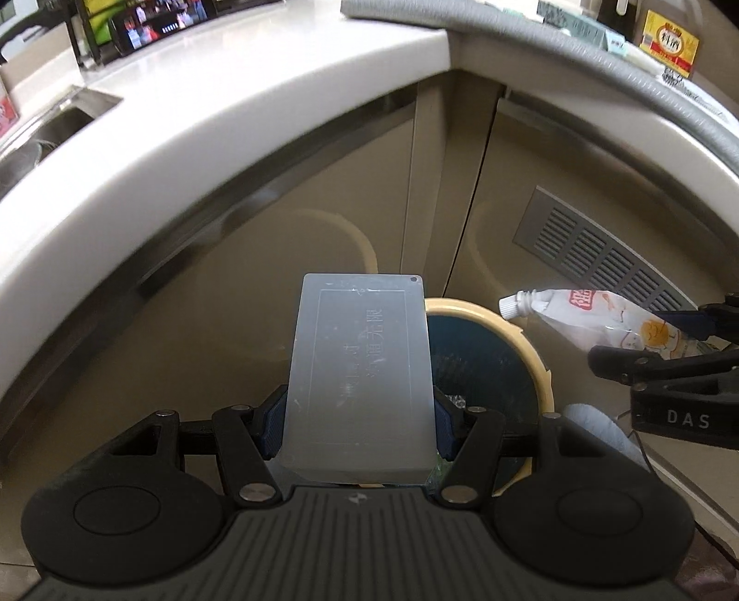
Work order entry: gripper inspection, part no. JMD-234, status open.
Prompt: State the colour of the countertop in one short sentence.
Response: The countertop is white.

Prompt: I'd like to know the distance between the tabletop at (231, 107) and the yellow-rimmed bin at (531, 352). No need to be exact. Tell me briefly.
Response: I get 439mm.

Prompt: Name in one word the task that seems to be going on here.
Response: Cleanup

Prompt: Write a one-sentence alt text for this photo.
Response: A black gripper holds a flat translucent grey item near a round bin below a curved counter, while a second gripper holds a crinkled pack.

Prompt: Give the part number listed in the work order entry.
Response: JMD-234

